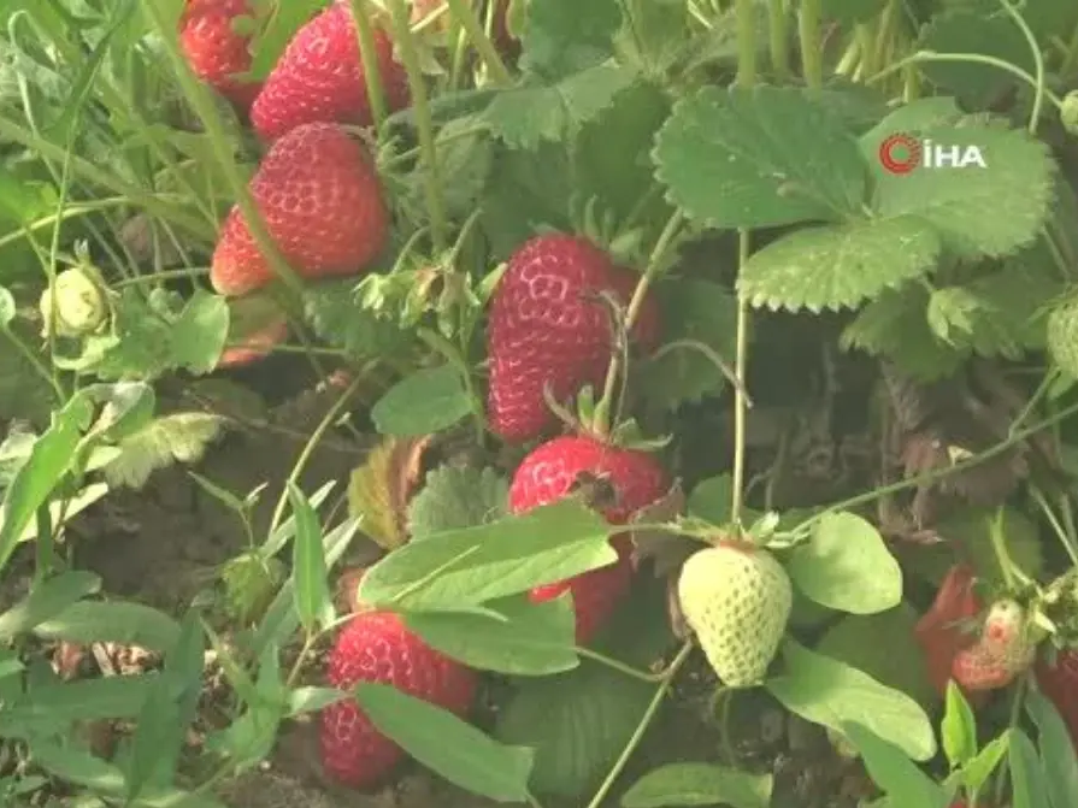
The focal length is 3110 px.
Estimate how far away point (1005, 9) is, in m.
0.628
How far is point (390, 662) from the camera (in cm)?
61.0
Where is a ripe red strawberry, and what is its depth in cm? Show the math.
Position in the image: (553, 330)
Opposite edges: (502, 438), (591, 243)
Size in the image = sqrt((591 - 502)^2 + (438 - 243)^2) = 214 px
True size: about 4.4 cm
Depth = focal length * true size / size in the image = 3110 * 4.4 / 214 = 63.9 cm
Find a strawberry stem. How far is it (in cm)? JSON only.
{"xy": [942, 470], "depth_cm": 61.1}
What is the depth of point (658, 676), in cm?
61.2
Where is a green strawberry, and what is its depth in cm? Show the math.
Position in the image: (736, 609)
Opposite edges: (723, 544), (750, 684)
Size in the image = sqrt((750 - 723)^2 + (684 - 544)^2) = 143 px
True size: about 2.7 cm
Depth = focal length * true size / size in the image = 3110 * 2.7 / 143 = 58.7 cm
